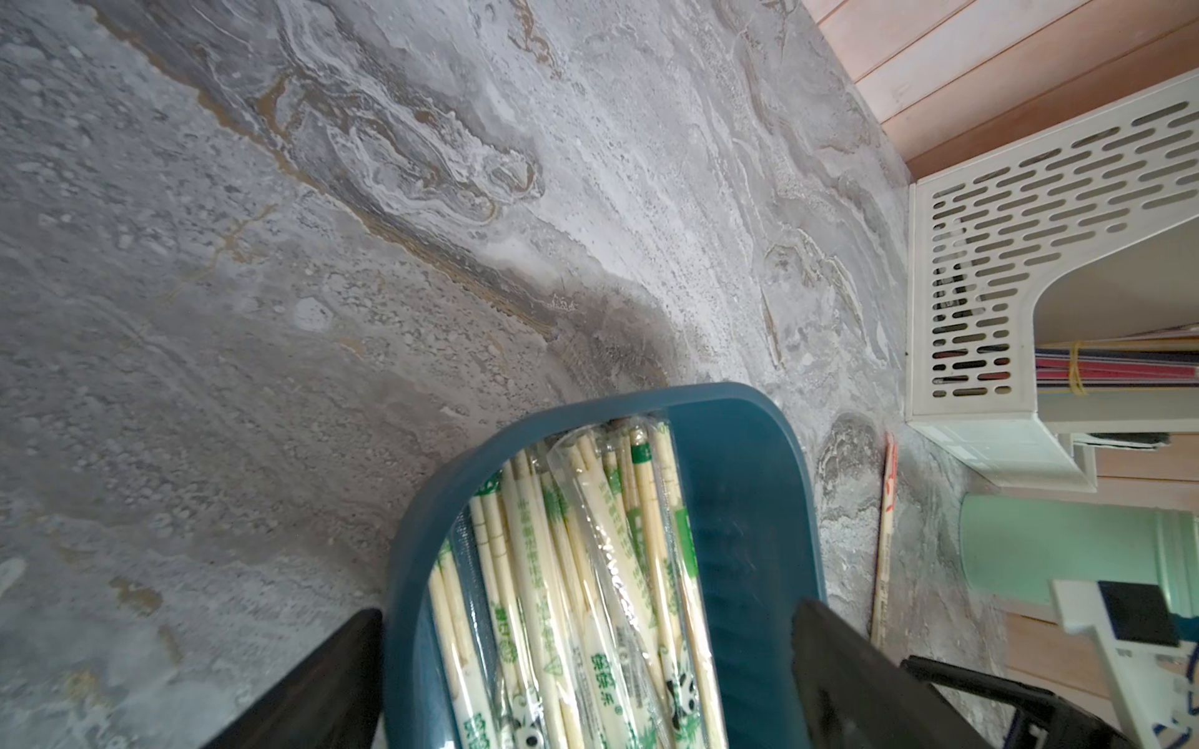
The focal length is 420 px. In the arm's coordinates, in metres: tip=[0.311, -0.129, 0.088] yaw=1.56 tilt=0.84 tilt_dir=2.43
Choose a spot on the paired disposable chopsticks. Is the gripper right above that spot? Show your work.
Paired disposable chopsticks: pixel (569, 585)
Spot straight below the gripper: (494, 567)
Error right in the image ≈ 0.025 m
Error up in the image ≈ -0.008 m
Image right, in the arm's axes = (cos(yaw), sin(yaw)) = (cos(1.56), sin(1.56)) = (0.011, 1.000)
Image up, in the arm's axes = (-sin(yaw), cos(yaw)) = (-1.000, 0.011)
Move = error right × image right + error up × image up = 0.025 × (0.011, 1.000) + (-0.008) × (-1.000, 0.011) = (0.008, 0.025) m
Goal = tip + move = (0.311, -0.129) + (0.008, 0.025) = (0.319, -0.104) m
Distance to move = √(0.008² + 0.025²) = 0.026 m
Lined up (within 0.02 m)? 0.026 ≥ 0.02, so no
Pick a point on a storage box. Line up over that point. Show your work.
Storage box: pixel (747, 494)
Spot straight below the gripper: (494, 567)
Error right in the image ≈ 0.113 m
Error up in the image ≈ 0.016 m
Image right, in the arm's axes = (cos(yaw), sin(yaw)) = (cos(1.56), sin(1.56)) = (0.011, 1.000)
Image up, in the arm's axes = (-sin(yaw), cos(yaw)) = (-1.000, 0.011)
Move = error right × image right + error up × image up = 0.113 × (0.011, 1.000) + 0.016 × (-1.000, 0.011) = (-0.015, 0.113) m
Goal = tip + move = (0.311, -0.129) + (-0.015, 0.113) = (0.296, -0.016) m
Distance to move = √((-0.015)² + 0.113²) = 0.114 m
Lined up already (within 0.02 m)? 0.114 ≥ 0.02, so no
